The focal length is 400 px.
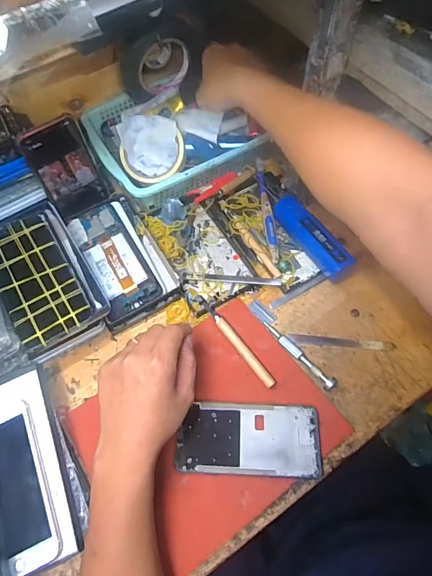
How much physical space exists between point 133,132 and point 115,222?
138 mm

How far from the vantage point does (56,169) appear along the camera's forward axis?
1.671ft

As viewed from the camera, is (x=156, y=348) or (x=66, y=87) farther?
(x=66, y=87)

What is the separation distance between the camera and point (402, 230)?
0.310 m

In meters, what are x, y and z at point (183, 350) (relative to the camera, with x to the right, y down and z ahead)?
(-0.034, 0.065, 0.412)

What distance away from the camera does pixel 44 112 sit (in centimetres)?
54.6

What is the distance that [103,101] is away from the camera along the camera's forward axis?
58.9 cm

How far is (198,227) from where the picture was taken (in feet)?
1.864

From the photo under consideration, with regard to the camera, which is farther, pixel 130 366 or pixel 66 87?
pixel 66 87

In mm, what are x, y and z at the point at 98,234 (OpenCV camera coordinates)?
(-157, -72, 525)

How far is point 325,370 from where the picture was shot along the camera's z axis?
473 mm

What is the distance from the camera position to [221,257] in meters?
0.545

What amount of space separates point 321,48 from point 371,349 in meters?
0.336

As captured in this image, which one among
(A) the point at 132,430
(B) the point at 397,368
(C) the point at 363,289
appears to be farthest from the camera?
(C) the point at 363,289

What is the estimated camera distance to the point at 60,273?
45.2cm

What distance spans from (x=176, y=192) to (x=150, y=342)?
0.257 meters

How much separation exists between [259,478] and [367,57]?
1.442ft

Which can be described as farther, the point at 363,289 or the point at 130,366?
the point at 363,289

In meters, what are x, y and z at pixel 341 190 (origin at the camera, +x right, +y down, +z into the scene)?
(0.112, -0.087, 0.356)

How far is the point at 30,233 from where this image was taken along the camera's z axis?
0.468 m

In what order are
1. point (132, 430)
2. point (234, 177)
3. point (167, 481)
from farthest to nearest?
point (234, 177) > point (167, 481) > point (132, 430)

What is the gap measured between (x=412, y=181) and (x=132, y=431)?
312 millimetres

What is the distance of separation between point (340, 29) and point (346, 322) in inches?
12.49
